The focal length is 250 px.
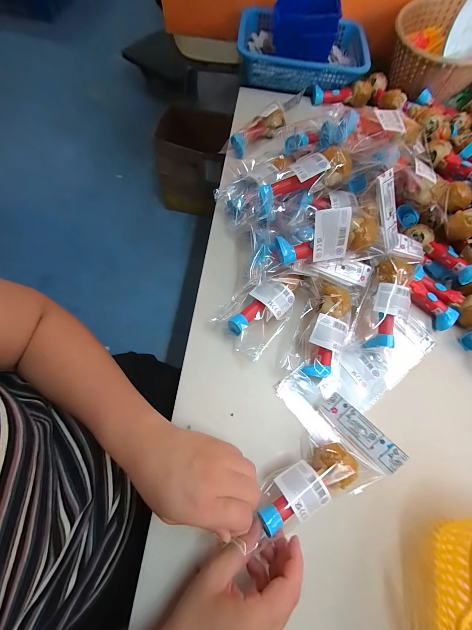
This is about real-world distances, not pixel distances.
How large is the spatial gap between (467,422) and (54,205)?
1.751 m

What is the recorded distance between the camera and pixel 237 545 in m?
0.234

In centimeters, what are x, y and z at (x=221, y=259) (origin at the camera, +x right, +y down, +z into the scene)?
(-2.2, -9.0, 40.6)

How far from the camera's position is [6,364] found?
0.876 feet

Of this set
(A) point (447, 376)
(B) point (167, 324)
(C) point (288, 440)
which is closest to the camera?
(C) point (288, 440)

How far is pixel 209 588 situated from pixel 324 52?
87.6 centimetres

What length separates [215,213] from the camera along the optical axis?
1.436 feet

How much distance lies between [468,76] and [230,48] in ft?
2.963

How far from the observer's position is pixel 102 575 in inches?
12.38

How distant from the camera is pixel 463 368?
366 millimetres

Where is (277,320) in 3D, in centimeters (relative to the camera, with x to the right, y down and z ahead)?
(5.6, 0.7, 33.6)

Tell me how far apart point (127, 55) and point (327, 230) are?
2271mm

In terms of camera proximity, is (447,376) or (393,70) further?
(393,70)

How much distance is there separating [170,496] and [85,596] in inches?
9.76

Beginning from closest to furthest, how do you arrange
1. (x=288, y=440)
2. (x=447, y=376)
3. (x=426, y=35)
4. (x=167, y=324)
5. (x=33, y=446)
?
(x=33, y=446)
(x=288, y=440)
(x=447, y=376)
(x=426, y=35)
(x=167, y=324)

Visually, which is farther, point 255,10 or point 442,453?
point 255,10

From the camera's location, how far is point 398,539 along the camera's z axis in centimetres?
28.3

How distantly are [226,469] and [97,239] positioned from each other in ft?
4.841

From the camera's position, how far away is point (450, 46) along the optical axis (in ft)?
1.642

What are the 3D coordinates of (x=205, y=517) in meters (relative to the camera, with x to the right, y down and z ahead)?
(-0.025, 0.167, 0.203)

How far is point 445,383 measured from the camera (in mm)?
369

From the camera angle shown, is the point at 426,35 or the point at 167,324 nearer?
the point at 426,35

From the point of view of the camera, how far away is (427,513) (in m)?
0.297
